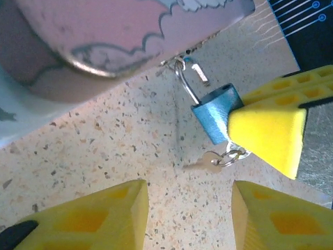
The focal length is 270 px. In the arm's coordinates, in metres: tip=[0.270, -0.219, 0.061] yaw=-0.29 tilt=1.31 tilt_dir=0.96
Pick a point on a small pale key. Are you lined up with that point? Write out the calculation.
Small pale key: at (206, 162)
Where the gripper would land if lowered straight down: (98, 219)
Offset right in the image: about 0.079 m
Offset up in the image: about 0.057 m
Image right, in the arm's axes = (cos(yaw), sin(yaw)) = (cos(-0.29), sin(-0.29)) = (0.958, -0.286)
Image up, in the arm's axes = (-sin(yaw), cos(yaw)) = (0.286, 0.958)
Move = offset right * image right + offset up * image up = 0.079 * (0.958, -0.286) + 0.057 * (0.286, 0.958) = (0.092, 0.032) m
New position = tip + move = (0.270, -0.219) + (0.092, 0.032) = (0.362, -0.187) m
Distance to move = sqrt(0.092^2 + 0.032^2) = 0.097 m
Lined up (within 0.02 m)? 0.097 >= 0.02, so no
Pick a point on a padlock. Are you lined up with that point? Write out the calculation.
Padlock: at (212, 115)
Where the gripper would land if lowered straight down: (98, 219)
Offset right in the image: about 0.021 m
Offset up in the image: about 0.047 m
Image right, in the arm's axes = (cos(yaw), sin(yaw)) = (cos(-0.29), sin(-0.29)) = (0.958, -0.286)
Image up, in the arm's axes = (-sin(yaw), cos(yaw)) = (0.286, 0.958)
Move = offset right * image right + offset up * image up = 0.021 * (0.958, -0.286) + 0.047 * (0.286, 0.958) = (0.034, 0.039) m
New position = tip + move = (0.270, -0.219) + (0.034, 0.039) = (0.304, -0.180) m
Distance to move = sqrt(0.034^2 + 0.039^2) = 0.052 m
Lined up (within 0.02 m)? 0.052 >= 0.02, so no
